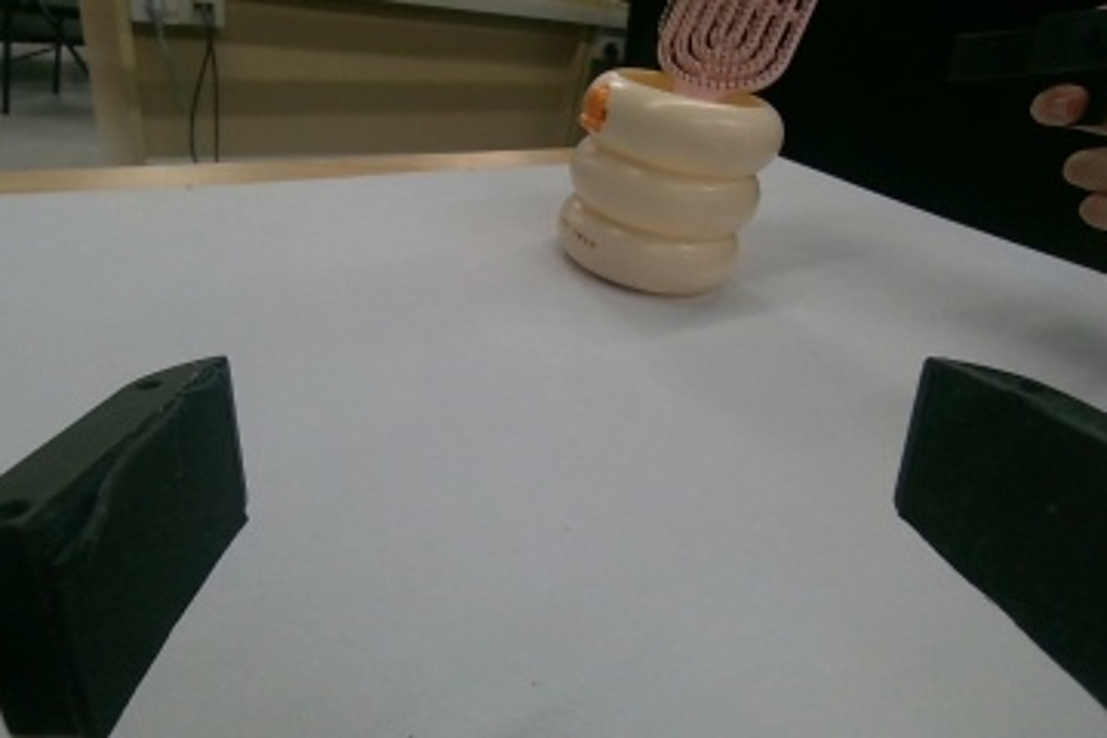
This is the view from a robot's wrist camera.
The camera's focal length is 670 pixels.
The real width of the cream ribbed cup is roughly 9.7 cm.
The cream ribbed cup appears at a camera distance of 32.6 cm.
